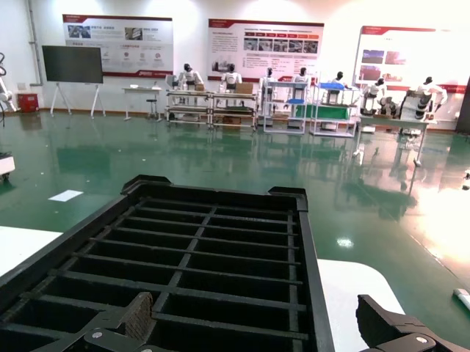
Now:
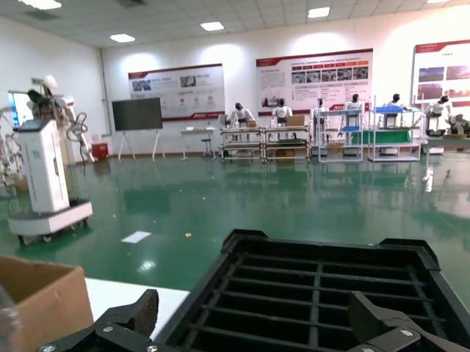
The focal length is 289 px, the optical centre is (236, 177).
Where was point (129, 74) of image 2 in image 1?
[64, 16]
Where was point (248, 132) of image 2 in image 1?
[196, 96]
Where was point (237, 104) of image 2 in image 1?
[186, 65]
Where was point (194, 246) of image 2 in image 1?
hidden
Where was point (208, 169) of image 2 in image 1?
[152, 130]
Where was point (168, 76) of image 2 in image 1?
[111, 25]
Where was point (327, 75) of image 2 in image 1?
[278, 45]
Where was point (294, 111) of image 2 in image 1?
[243, 79]
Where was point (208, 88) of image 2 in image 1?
[155, 44]
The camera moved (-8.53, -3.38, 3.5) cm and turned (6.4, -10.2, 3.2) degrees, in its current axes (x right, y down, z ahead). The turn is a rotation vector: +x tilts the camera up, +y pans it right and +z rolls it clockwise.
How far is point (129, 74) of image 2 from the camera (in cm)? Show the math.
Match in image 1: (64, 16)
Lens distortion: small
Without the rotation = (64, 16) rotated by (-6.4, 10.2, -3.2) degrees = (127, 74)
Disparity in x = 127 - 129 = -2 px, too small to triangulate
Depth by eye ≈ 813.2 cm
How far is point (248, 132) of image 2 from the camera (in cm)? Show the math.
Match in image 1: (196, 96)
Lens distortion: small
Without the rotation = (196, 96) rotated by (-6.4, 10.2, -3.2) degrees = (245, 131)
Disparity in x = 245 - 248 = -3 px, too small to triangulate
Depth by eye ≈ 688.9 cm
